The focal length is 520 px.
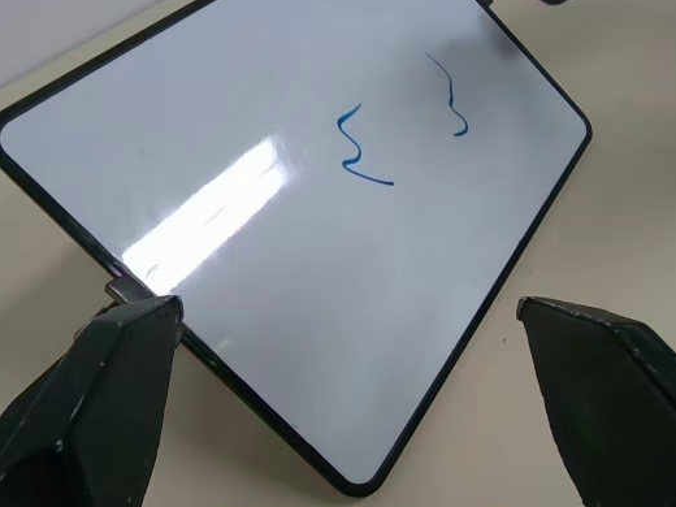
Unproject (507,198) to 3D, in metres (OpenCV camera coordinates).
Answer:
(0.090, -0.029, 0.280)

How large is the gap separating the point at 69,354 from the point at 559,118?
325mm

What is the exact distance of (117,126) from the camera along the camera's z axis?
187 millimetres

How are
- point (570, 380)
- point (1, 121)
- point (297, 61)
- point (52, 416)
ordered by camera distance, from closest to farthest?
point (52, 416) → point (570, 380) → point (1, 121) → point (297, 61)

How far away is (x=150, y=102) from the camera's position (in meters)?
0.196

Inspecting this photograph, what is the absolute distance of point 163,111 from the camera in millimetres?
198

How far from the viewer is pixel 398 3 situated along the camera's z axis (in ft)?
0.932

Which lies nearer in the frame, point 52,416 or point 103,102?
point 52,416

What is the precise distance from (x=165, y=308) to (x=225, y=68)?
0.155 m

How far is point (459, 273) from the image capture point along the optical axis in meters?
0.249

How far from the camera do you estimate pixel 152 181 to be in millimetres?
188

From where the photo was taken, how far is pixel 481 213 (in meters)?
0.267

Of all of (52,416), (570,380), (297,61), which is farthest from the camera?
(297,61)

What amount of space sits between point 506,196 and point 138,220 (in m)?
0.190

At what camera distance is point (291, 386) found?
0.632 feet

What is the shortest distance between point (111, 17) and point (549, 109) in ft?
1.050

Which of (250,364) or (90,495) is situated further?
(250,364)

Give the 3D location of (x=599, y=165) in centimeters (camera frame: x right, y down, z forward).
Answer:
(16.1, -5.4, 32.3)

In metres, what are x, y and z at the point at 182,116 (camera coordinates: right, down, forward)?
(-0.062, -0.055, 0.201)

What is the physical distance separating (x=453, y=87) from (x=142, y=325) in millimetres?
251

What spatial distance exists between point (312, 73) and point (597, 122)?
0.681 feet

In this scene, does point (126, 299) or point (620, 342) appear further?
point (126, 299)

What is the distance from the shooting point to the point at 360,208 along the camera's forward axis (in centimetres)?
23.3
